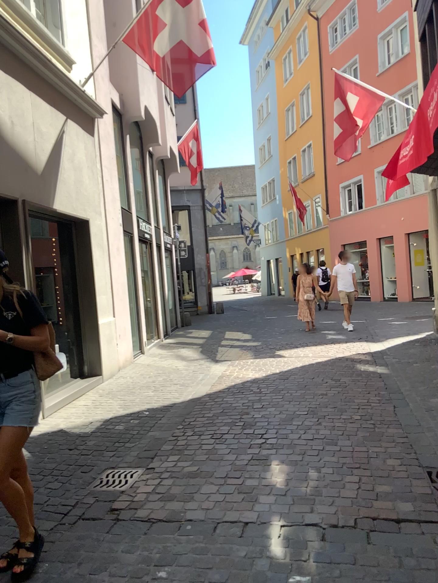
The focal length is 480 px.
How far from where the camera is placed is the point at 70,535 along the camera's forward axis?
9.18 feet

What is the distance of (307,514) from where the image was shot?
2764 mm

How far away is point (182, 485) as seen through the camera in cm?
331

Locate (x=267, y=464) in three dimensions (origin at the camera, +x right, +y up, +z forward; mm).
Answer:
(343, -1277, 3531)

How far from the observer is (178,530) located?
2.71 m

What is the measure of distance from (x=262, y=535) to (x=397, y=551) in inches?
26.6

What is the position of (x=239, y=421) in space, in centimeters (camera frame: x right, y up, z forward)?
(19, -125, 459)

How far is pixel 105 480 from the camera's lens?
137 inches

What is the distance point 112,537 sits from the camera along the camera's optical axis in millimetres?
2715

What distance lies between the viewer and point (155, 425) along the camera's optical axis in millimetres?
4703

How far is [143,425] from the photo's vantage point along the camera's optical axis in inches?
186

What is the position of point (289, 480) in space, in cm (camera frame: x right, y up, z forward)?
(47, -128, 324)

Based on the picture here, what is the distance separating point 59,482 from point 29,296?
1659mm

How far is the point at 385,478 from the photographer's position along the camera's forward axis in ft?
10.6
